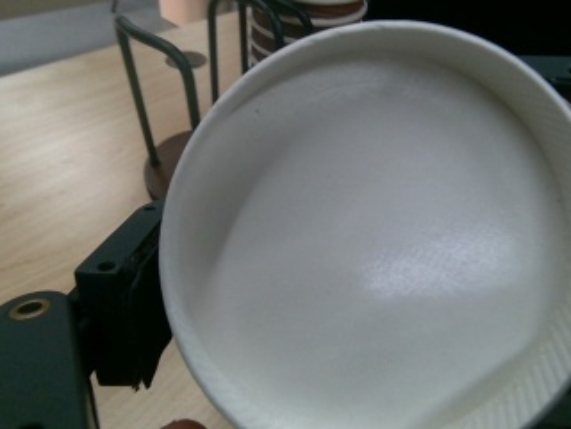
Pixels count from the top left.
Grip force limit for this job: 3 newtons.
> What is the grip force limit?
The grip force limit is 3 newtons.
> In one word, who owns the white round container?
Unknown.
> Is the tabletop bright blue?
No, it's light wood.
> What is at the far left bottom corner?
A dark gripper part.
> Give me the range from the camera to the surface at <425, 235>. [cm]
8.0cm
